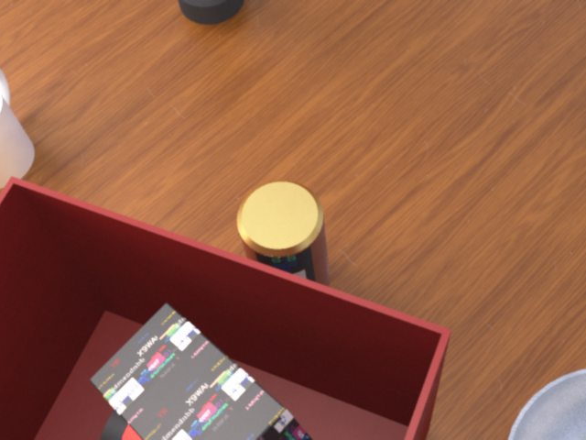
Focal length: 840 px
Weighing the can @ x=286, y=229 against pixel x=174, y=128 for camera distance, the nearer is the can @ x=286, y=229.
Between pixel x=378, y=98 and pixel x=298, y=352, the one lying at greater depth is pixel x=378, y=98.
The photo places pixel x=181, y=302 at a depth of twenty-five inches.
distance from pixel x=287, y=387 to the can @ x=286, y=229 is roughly six inches
